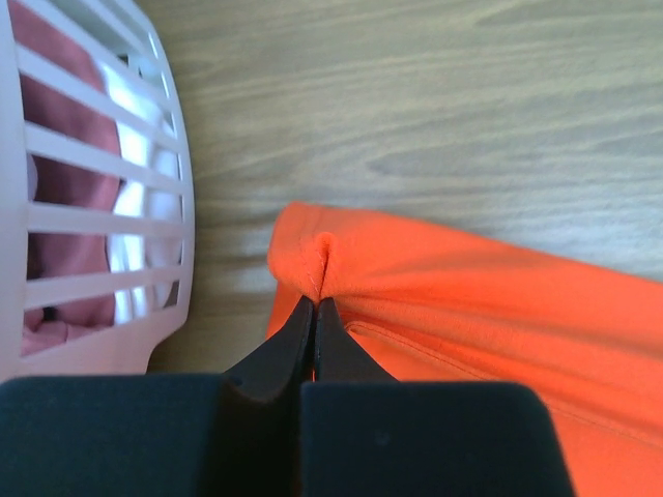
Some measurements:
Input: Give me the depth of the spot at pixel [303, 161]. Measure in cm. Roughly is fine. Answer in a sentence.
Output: From the lens, the spot at pixel [303, 161] is about 23 centimeters away.
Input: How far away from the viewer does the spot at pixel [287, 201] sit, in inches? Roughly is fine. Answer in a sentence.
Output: Seen from the camera, the spot at pixel [287, 201] lies at a depth of 9 inches.
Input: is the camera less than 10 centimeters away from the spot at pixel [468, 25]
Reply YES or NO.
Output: NO
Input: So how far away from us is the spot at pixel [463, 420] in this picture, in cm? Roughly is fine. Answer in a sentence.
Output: From the lens, the spot at pixel [463, 420] is about 3 centimeters away.
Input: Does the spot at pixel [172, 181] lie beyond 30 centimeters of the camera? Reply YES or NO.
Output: NO
